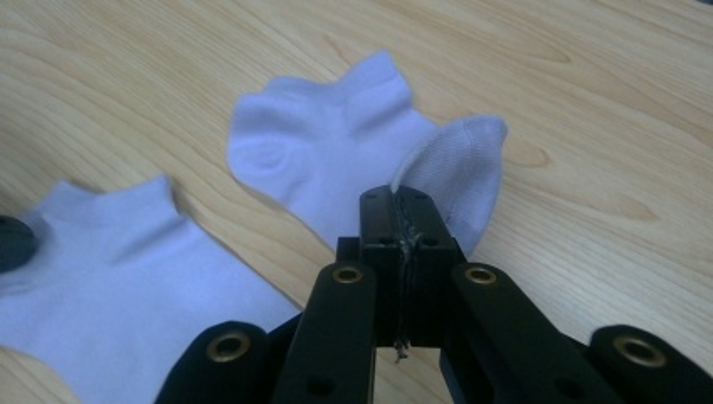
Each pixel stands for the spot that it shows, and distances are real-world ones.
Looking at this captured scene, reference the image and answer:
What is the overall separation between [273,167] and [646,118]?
18.9cm

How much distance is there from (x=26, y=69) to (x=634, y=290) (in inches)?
13.47

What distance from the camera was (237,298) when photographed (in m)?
0.158

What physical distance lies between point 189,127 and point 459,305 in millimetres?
178

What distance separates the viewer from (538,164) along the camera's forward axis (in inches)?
6.97

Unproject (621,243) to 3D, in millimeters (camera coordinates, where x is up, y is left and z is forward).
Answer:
(-19, -118, 161)

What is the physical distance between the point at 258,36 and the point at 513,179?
0.165 metres

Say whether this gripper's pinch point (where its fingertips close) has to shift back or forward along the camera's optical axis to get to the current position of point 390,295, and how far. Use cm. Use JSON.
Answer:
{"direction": "back", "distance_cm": 3.3}

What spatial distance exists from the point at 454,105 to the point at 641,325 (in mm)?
128

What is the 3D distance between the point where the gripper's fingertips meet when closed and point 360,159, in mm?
73

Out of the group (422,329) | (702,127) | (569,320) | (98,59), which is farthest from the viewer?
(98,59)

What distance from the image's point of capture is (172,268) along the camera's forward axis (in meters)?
0.165

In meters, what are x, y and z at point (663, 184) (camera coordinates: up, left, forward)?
(0.008, -0.144, 0.170)

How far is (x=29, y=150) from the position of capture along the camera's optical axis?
0.196 m

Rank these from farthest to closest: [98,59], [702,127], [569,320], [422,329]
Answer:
[98,59], [702,127], [569,320], [422,329]

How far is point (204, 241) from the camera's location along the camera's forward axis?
16.8 centimetres

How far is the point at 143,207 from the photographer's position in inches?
6.65

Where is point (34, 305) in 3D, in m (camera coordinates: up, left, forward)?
(-0.045, 0.141, 0.159)

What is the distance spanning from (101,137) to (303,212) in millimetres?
122

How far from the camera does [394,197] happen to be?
0.102 m

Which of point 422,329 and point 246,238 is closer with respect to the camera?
point 422,329

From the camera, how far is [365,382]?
4.8cm

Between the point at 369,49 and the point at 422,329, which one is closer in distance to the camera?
the point at 422,329

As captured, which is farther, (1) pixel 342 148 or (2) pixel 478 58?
(2) pixel 478 58

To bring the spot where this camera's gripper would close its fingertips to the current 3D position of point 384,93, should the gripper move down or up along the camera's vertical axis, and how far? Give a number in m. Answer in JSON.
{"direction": "up", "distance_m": 0.062}

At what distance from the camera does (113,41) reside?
0.222 meters

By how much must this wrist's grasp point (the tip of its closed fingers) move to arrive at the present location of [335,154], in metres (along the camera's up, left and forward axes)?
(0.030, 0.019, 0.069)
